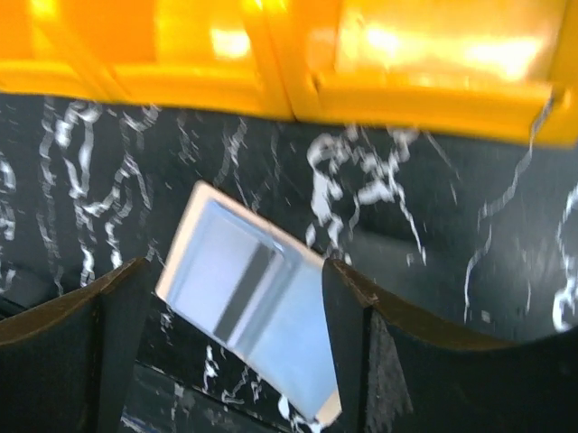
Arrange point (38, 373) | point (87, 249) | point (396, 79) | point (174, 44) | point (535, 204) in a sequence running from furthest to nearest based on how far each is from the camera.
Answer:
point (87, 249) → point (174, 44) → point (535, 204) → point (396, 79) → point (38, 373)

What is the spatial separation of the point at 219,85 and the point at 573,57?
151 mm

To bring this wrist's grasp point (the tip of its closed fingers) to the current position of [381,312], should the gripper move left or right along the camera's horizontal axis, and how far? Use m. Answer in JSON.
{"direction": "right", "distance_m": 0.042}

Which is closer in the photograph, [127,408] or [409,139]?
[409,139]

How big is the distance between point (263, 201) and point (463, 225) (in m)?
0.116

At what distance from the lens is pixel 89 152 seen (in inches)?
11.65

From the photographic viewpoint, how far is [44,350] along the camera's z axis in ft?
0.227

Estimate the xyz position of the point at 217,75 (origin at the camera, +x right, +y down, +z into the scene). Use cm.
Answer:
(-3.7, -7.1, 19.5)

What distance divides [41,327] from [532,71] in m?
0.217

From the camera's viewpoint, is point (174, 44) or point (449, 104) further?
point (174, 44)

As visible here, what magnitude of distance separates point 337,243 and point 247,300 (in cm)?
7.4

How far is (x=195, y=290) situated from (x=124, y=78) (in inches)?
5.83

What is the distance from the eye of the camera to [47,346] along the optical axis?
7.0 cm

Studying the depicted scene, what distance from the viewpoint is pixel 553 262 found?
205 mm

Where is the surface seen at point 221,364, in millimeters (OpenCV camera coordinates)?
(-52, 115, 297)

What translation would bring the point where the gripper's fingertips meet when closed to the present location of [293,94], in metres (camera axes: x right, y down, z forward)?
(0.023, -0.077, 0.037)

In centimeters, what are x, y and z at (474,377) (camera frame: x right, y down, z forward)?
(2.4, 2.1, 5.2)

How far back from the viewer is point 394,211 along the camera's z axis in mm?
226

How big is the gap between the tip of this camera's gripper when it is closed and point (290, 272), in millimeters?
106

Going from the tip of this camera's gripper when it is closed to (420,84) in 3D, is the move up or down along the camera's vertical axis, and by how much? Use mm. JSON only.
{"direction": "up", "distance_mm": 74}

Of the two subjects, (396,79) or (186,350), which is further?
(186,350)

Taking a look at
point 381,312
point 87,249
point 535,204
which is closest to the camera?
point 381,312

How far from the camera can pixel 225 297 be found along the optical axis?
0.269 m

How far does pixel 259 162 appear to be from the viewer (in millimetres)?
248

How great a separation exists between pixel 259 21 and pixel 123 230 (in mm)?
213

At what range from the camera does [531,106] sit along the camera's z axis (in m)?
0.159

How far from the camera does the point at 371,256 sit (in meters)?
0.237
